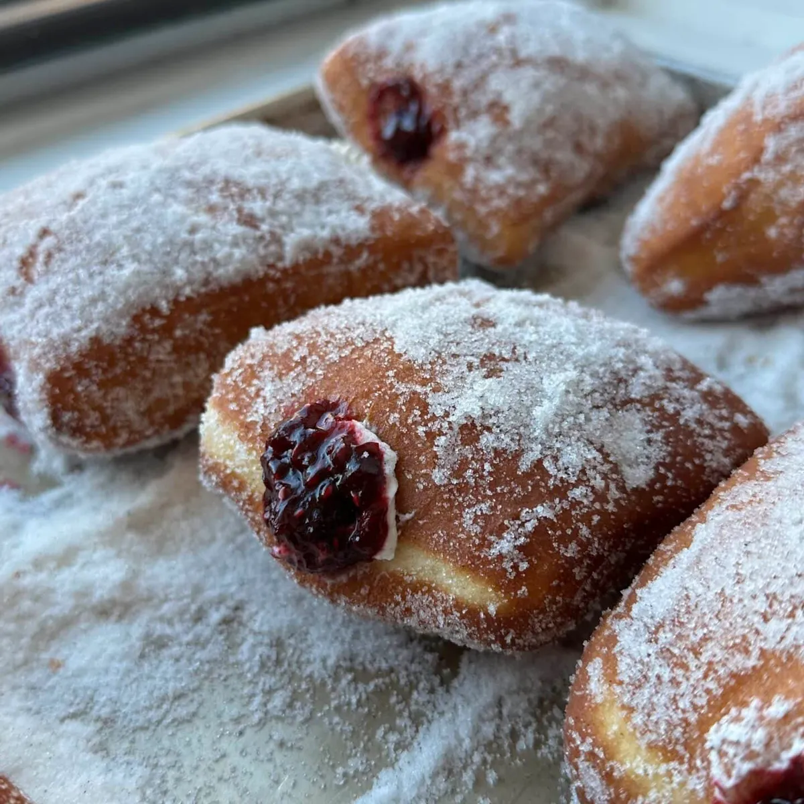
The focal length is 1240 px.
What is the depth value of the cream filled doughnut at <466, 454>?
Answer:
7.9 inches.
How far away does the spot at <503, 498> sit from the point where this was shot?
Answer:
7.8 inches.
Need the closer of the spot at <495, 339> and the spot at <118, 186> to the camera.
Answer:
The spot at <495, 339>.
I want to know how far the spot at <442, 249> is from the camera.
Answer:
10.3 inches.
Using depth, how far is the cream filled doughnut at <466, 454> from the spot at <503, 498>?
Answer:
0.4 inches.
what is distance between the spot at <118, 186> and the spot at <495, 339>
Answer:
3.5 inches.
